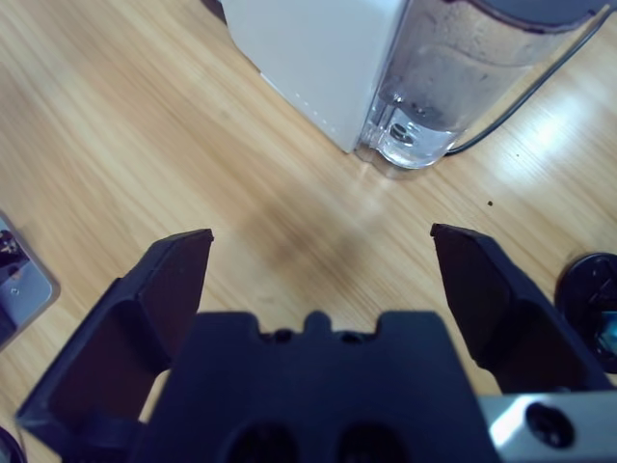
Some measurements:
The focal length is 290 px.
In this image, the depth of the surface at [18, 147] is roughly 0.265 meters.
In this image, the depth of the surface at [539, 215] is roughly 0.282 meters.
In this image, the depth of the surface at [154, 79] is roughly 0.287 meters.
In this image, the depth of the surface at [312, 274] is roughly 0.259 meters.
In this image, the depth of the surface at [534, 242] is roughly 0.277 meters.
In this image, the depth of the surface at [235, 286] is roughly 0.252 meters.
